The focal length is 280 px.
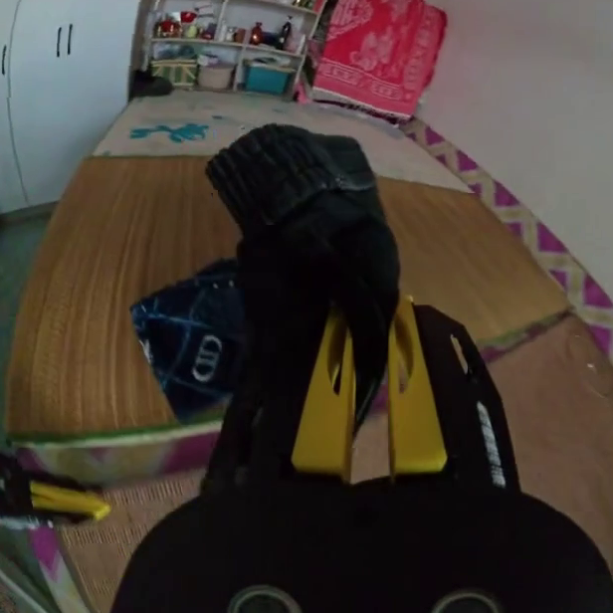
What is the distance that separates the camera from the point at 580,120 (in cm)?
99.1

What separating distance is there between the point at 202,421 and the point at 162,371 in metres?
0.139

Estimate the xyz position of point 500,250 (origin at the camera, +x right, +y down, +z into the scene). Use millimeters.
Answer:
(1034, -308, 1279)

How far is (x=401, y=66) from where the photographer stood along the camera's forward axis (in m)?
1.839

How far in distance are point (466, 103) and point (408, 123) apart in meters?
0.666

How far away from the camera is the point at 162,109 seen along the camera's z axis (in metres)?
1.544

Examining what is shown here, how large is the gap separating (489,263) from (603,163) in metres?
1.163

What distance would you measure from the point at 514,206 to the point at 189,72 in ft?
9.512

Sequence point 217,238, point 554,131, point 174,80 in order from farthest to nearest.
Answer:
1. point 174,80
2. point 554,131
3. point 217,238

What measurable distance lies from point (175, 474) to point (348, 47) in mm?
2716

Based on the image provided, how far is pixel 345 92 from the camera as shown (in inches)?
78.32

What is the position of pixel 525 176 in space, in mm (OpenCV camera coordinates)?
(1509, -942, 1477)

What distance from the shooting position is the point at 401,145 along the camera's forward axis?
199.5 cm

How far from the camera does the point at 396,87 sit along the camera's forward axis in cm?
197.3

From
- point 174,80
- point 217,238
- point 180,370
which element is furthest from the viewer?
point 174,80

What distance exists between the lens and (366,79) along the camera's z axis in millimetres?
1912

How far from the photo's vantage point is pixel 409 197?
1369mm

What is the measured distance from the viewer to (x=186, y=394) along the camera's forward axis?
548 mm

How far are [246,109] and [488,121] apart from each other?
1838 mm

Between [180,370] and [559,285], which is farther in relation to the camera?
[559,285]

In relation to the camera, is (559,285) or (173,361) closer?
(173,361)

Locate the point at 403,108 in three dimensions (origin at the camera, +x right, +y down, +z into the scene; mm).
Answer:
(797, -1823, 2130)

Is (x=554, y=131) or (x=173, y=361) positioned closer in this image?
(x=173, y=361)
